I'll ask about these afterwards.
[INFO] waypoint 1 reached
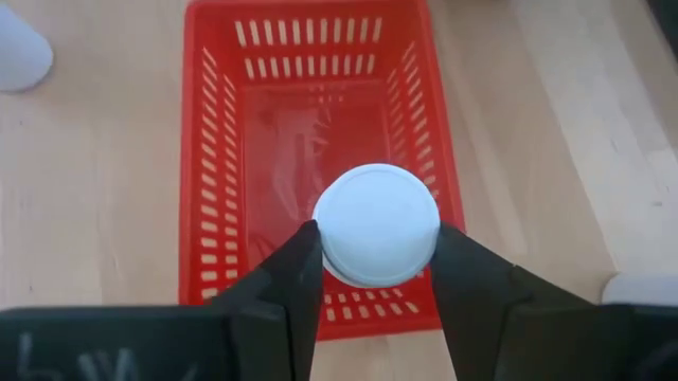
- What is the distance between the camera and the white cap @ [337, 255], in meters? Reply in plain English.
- From where the picture was taken, the white cap @ [337, 255] is about 0.096 meters away.
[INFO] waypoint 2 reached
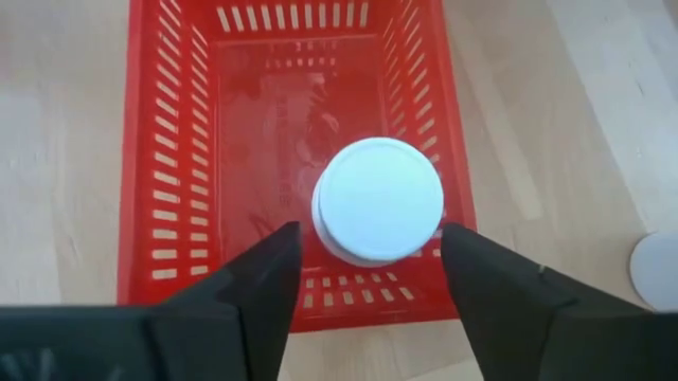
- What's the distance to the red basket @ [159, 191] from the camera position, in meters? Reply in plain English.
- The camera's distance to the red basket @ [159, 191] comes out to 0.122 meters.
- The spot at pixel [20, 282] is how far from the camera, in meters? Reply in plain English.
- The spot at pixel [20, 282] has a depth from the camera of 0.155 meters.
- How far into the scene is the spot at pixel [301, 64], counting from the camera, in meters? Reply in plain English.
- Measured from the camera, the spot at pixel [301, 64] is 0.181 meters away.
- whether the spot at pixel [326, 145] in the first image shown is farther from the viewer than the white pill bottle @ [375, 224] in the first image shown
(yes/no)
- yes
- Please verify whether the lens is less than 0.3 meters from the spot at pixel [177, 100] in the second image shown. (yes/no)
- yes
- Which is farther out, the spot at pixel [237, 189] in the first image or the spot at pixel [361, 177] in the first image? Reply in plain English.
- Ranking the spot at pixel [237, 189] in the first image and the spot at pixel [361, 177] in the first image by depth, the farther comes out as the spot at pixel [237, 189] in the first image.
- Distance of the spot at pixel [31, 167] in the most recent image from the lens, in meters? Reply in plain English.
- By my estimate, the spot at pixel [31, 167] in the most recent image is 0.166 meters from the camera.
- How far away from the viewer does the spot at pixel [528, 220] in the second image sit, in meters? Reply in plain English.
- From the lens, the spot at pixel [528, 220] in the second image is about 0.171 meters away.
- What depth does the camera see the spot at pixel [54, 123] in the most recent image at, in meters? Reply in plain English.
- The spot at pixel [54, 123] in the most recent image appears at a camera distance of 0.171 meters.
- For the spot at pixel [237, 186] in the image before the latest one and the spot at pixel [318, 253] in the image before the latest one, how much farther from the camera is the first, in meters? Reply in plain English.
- The spot at pixel [237, 186] in the image before the latest one sits deeper in the scene than the spot at pixel [318, 253] in the image before the latest one, by 0.099 meters.
